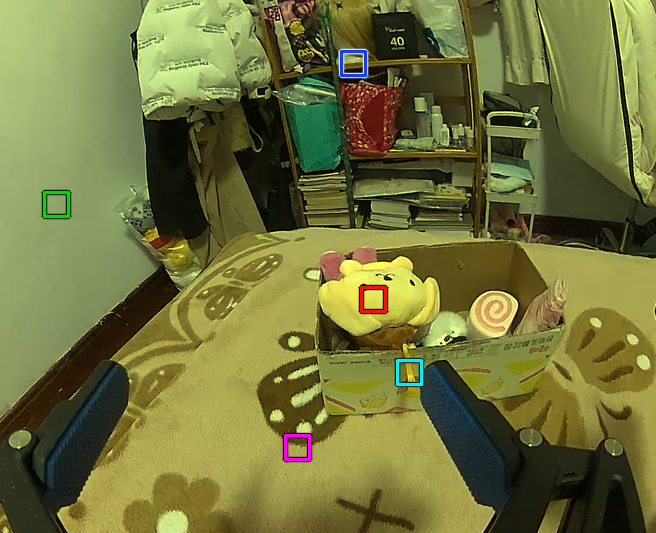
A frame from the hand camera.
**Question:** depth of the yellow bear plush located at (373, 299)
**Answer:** 11.0 inches

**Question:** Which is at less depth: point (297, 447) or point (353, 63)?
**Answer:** point (297, 447)

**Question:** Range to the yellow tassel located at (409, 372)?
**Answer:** 10.9 inches

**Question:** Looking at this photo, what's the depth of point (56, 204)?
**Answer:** 34.4 inches

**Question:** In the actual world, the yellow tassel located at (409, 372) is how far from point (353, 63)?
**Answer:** 41.7 inches

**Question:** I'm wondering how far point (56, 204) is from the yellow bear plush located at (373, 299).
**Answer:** 44.3 inches

